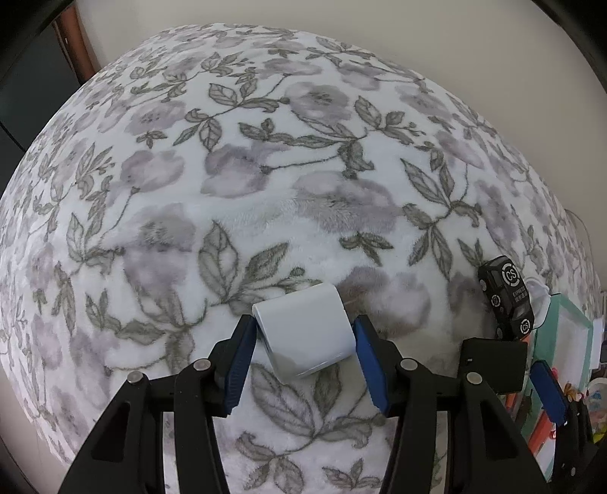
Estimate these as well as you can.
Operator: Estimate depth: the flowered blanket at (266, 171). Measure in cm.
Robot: The depth is 15.8cm.
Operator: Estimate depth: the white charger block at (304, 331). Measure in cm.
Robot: The depth is 10.6cm.
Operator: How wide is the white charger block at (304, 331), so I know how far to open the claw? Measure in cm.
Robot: Around 4.2cm, I'd say.
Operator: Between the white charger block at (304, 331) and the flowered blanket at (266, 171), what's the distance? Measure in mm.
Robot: Best guess: 113mm.
